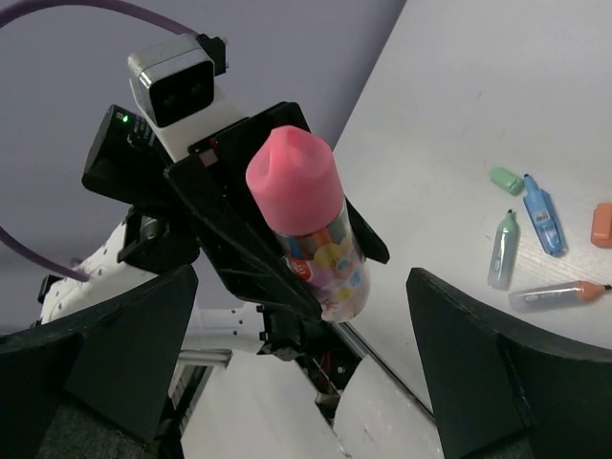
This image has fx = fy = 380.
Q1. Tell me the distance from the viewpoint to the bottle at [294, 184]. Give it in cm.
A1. About 16.4 centimetres.

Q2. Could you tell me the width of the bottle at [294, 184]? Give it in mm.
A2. Roughly 37 millimetres.

